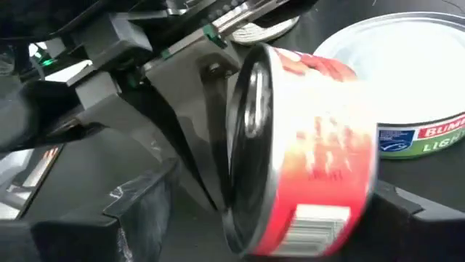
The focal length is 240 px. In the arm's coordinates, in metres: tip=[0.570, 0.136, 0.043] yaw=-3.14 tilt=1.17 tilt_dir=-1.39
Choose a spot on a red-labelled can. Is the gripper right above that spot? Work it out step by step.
Red-labelled can: pixel (302, 145)
Spot straight below the gripper: (254, 169)
Offset right in the image ≈ 0.024 m
Offset up in the image ≈ -0.019 m, after correcting for the viewing angle (in raw pixels, the point is above the landing spot)
Image right, in the arm's axes = (cos(yaw), sin(yaw)) = (cos(-3.14), sin(-3.14)) = (-1.000, -0.002)
Image up, in the arm's axes = (-sin(yaw), cos(yaw)) = (0.002, -1.000)
Move = offset right × image right + offset up × image up = 0.024 × (-1.000, -0.002) + (-0.019) × (0.002, -1.000) = (-0.024, 0.019) m
New position = tip + move = (0.570, 0.136) + (-0.024, 0.019) = (0.546, 0.155) m
Distance to move = √((-0.024)² + 0.019²) = 0.031 m
Lined up (within 0.02 m)? 0.031 ≥ 0.02, so no
